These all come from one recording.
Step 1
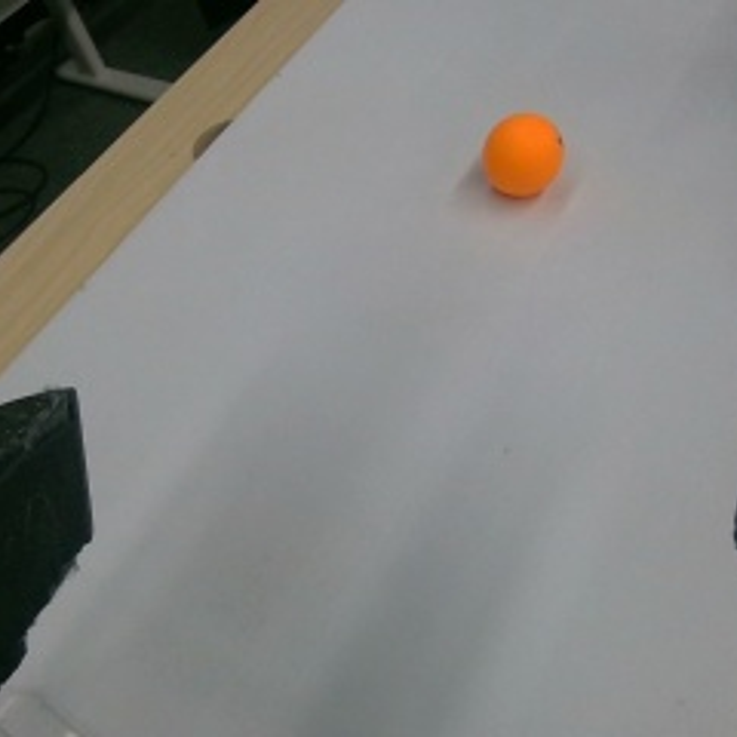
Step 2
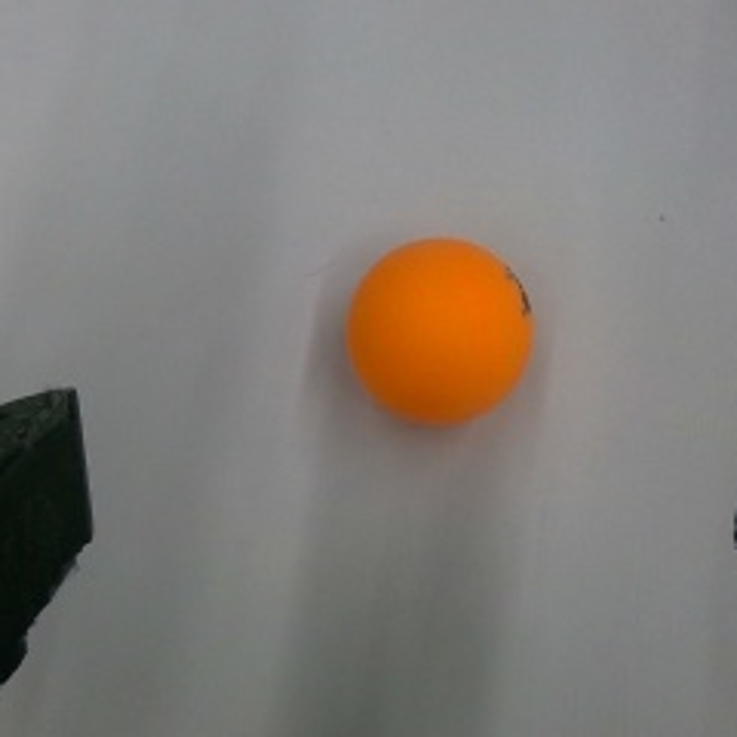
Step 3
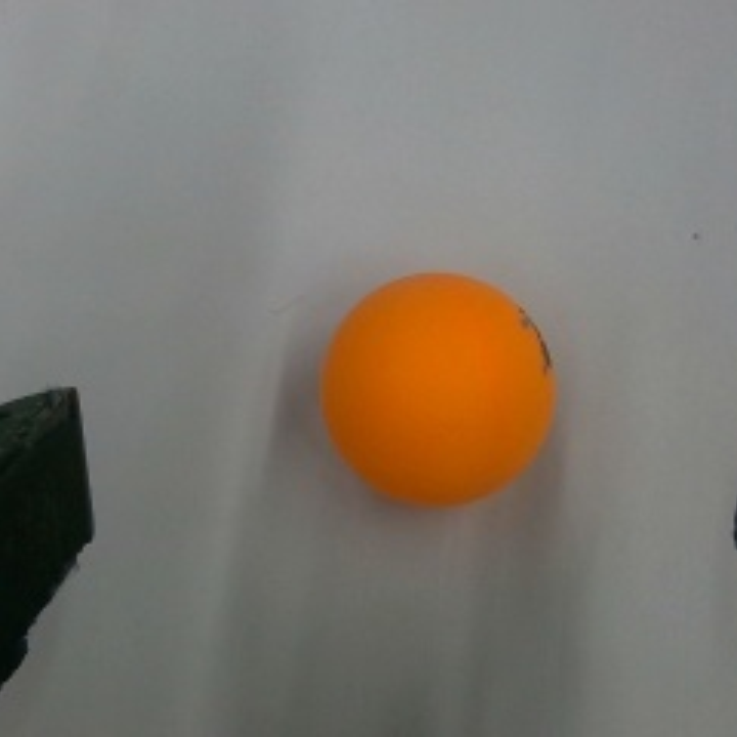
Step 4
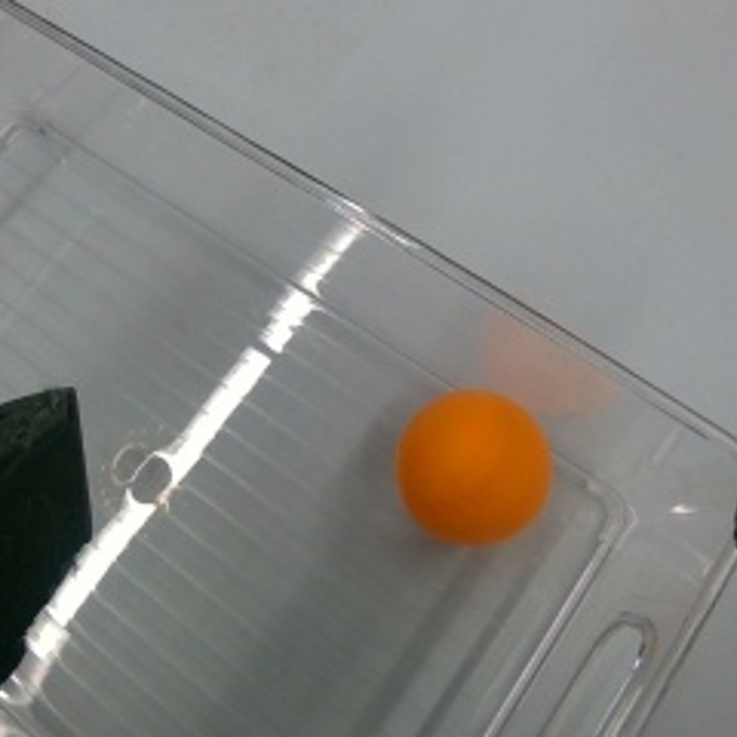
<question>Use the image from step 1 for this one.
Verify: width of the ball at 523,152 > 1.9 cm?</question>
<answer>yes</answer>
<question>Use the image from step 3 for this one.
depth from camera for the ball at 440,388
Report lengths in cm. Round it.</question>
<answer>10 cm</answer>
